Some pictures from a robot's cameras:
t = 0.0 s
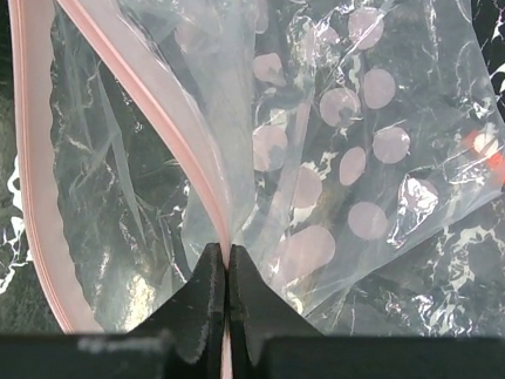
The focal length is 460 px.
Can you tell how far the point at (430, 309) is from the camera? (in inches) 13.7 in
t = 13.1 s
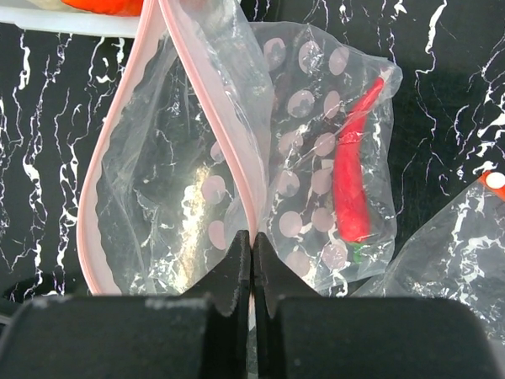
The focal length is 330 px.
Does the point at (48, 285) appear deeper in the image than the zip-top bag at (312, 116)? yep
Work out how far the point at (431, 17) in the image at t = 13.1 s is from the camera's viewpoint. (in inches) 13.1 in
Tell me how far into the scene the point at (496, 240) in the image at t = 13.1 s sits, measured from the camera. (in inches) 13.0 in
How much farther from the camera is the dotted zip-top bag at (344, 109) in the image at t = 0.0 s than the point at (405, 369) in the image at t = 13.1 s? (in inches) 10.9 in
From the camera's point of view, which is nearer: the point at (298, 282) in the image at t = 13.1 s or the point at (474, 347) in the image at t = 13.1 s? the point at (474, 347) in the image at t = 13.1 s
